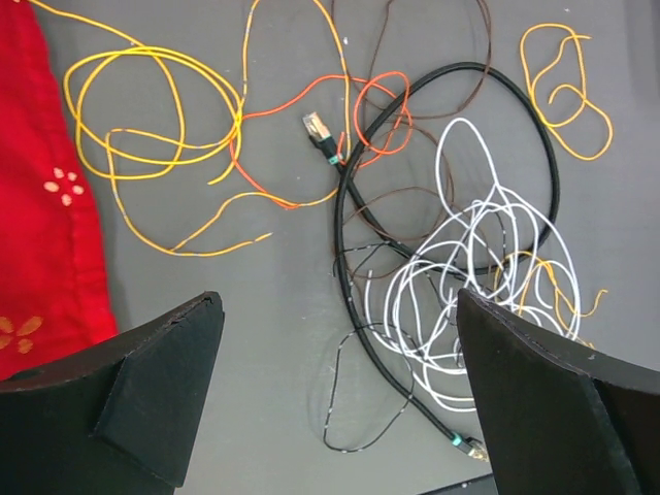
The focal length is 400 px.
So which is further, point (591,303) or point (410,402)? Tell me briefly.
Looks like point (591,303).
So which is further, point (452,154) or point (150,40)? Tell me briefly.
Looks like point (452,154).
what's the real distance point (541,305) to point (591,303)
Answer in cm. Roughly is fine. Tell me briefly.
About 7cm.
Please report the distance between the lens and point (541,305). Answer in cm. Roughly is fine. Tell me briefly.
Point (541,305) sits about 41cm away.
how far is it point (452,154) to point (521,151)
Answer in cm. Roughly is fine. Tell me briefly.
Estimated: 9cm.
